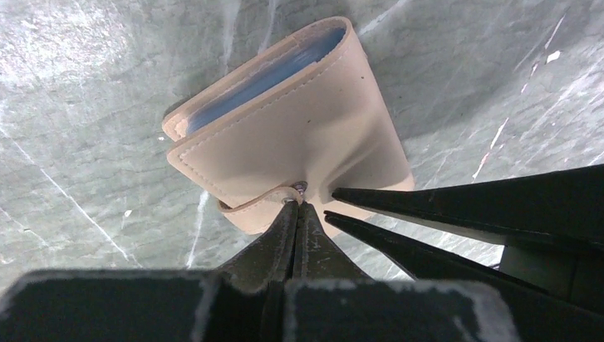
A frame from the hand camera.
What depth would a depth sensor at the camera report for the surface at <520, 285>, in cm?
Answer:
9.5cm
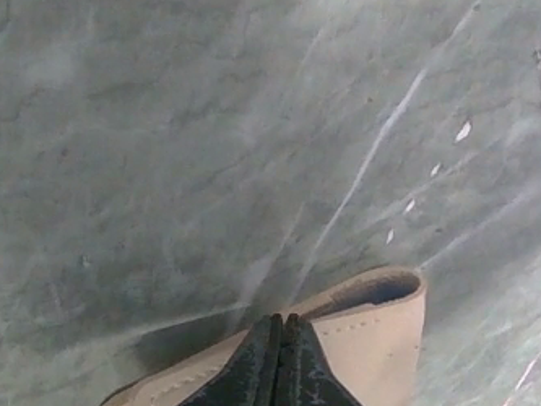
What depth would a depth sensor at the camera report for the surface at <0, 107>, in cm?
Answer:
10.1cm
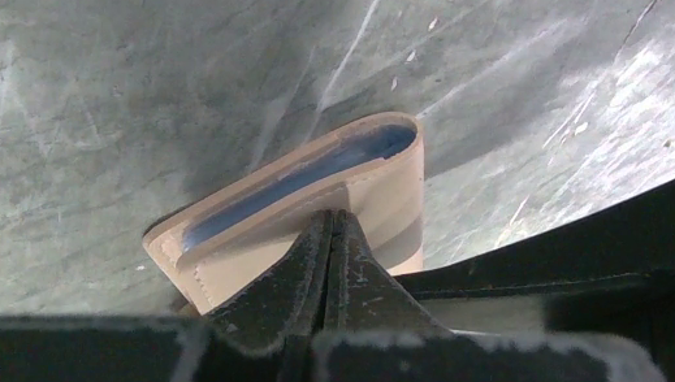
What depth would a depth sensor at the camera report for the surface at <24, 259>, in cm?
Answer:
13.3cm
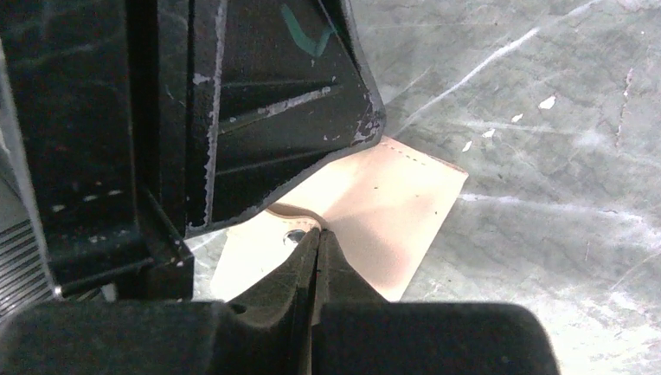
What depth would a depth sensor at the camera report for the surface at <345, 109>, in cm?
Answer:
11.0cm
